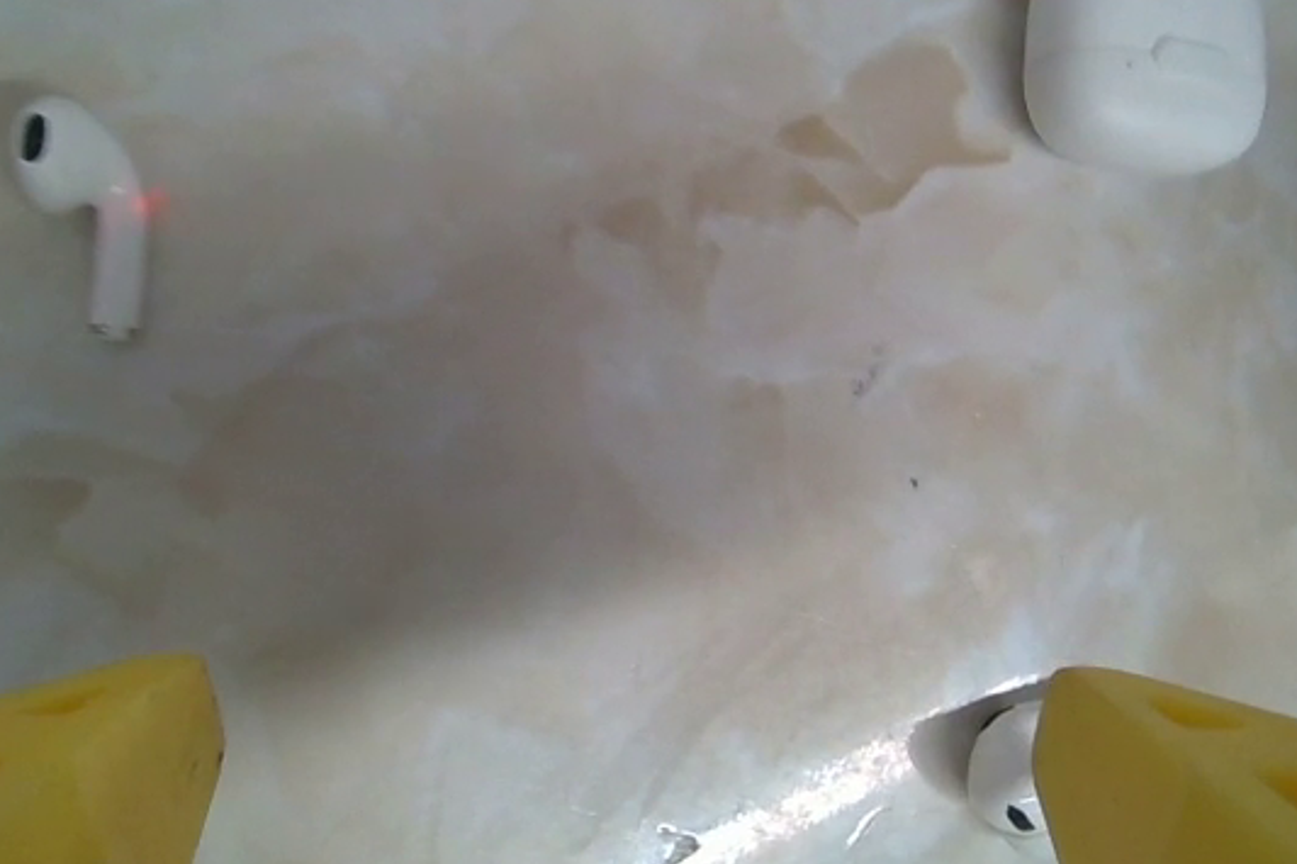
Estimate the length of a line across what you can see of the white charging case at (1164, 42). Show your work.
True size ≈ 4.2 cm
Endpoints: (1028, 42), (1264, 42)
Size in the image = 1264 − 1028 = 236 px
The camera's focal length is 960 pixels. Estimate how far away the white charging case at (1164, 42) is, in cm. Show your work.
Depth = focal length × true size / size in the image = 960 × 4.2 / 236 = 17.1 cm
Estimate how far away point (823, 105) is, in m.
0.169
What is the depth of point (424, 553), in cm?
14.6
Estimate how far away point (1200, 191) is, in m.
0.189
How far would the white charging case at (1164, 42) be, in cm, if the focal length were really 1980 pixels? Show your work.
Depth = focal length × true size / size in the image = 1980 × 4.2 / 236 = 35.2 cm
